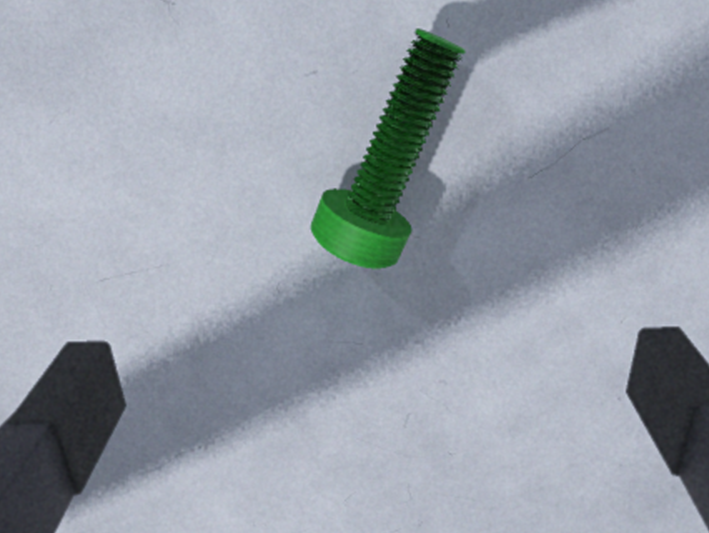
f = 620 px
Can you measure the bolt located at (388,162) to the spot at (30,142), in centimeters? Just the number.
14.4

Find which of the bolt located at (388,162) and the spot at (205,220) lies farther from the camera.
spot at (205,220)

The spot at (585,483) nearer to the lens than the spot at (0,115)? (yes/no)
No.

Which of the spot at (318,25) or the spot at (638,288) is the shorter distance from the camera?
spot at (318,25)

What is the distance between the camera and the spot at (30,142), in centimeters? Just the number.
25.3

Camera-to-spot at (623,515) range, in centimeters? Just the number.
34.0

